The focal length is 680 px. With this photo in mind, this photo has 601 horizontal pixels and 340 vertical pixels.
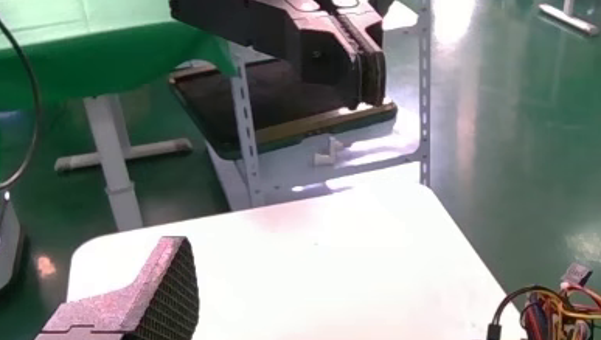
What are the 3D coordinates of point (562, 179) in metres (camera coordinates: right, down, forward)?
(0.967, 0.033, 2.411)

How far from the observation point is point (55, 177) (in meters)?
2.611

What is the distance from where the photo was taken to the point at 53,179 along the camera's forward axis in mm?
2597

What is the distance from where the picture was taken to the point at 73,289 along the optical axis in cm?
96.2

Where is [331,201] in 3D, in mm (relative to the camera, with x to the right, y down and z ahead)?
(54, 52, 1124)

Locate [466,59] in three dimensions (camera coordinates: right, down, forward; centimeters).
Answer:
(87.2, -57.4, 351.2)

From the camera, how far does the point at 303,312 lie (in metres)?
0.886

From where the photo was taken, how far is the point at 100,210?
2.390 meters

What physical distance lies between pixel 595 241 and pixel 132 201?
4.634 feet

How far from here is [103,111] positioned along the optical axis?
59.85 inches

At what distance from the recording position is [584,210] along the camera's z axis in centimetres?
222.7

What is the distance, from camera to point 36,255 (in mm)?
2188

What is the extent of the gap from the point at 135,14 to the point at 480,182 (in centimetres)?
150.9

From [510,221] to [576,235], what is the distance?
223 mm

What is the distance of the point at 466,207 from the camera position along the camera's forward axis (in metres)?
2.322

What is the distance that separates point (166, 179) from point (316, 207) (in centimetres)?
144.4

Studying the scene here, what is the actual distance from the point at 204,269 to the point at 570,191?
1.744 metres

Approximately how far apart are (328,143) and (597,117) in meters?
1.533
